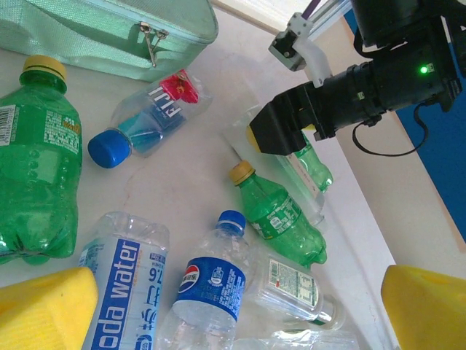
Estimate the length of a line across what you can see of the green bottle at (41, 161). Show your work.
Physical span ≈ 16.2 cm
Endpoints: (41, 55), (41, 263)
Apparent span = 263 − 55 = 208 px
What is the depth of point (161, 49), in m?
0.302
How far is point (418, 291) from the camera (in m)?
0.076
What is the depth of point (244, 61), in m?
0.542
